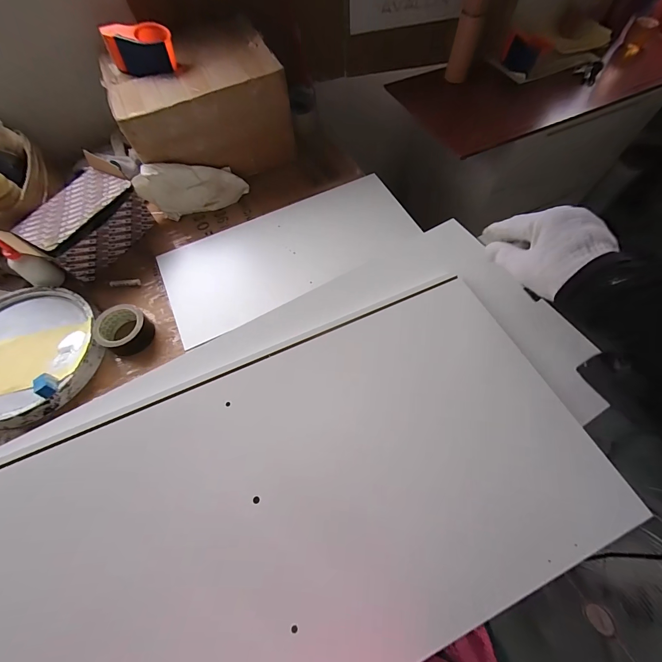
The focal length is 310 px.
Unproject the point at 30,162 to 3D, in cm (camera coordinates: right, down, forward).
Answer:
(-64.8, -36.4, 67.6)

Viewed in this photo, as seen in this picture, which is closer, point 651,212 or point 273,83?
point 273,83

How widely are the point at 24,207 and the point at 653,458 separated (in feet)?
3.450

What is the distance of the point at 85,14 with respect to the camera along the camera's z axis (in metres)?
0.897

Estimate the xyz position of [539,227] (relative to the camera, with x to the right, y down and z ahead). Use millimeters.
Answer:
(196, -98, 294)

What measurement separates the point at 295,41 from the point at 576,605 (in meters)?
1.804

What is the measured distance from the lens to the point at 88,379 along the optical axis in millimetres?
619

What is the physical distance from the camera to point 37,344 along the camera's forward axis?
0.618m

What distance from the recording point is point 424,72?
90.3 centimetres

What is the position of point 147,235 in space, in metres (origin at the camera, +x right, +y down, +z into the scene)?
(-0.453, -0.234, 0.772)

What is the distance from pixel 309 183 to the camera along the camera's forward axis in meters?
0.827

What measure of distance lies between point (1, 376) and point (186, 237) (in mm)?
456

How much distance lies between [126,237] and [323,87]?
748 millimetres

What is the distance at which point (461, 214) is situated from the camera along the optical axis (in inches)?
42.87

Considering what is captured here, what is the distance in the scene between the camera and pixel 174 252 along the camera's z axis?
731mm

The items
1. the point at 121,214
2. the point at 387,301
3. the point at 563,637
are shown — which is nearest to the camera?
the point at 387,301

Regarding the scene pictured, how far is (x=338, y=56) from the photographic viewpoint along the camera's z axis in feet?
3.043

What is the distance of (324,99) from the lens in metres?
1.007

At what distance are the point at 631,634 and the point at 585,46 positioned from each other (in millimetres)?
1704

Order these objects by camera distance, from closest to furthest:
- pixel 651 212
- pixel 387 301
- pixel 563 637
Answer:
pixel 387 301, pixel 563 637, pixel 651 212

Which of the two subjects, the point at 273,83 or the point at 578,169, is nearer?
the point at 273,83

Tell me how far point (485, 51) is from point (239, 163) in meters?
0.757

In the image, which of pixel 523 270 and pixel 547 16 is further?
pixel 547 16
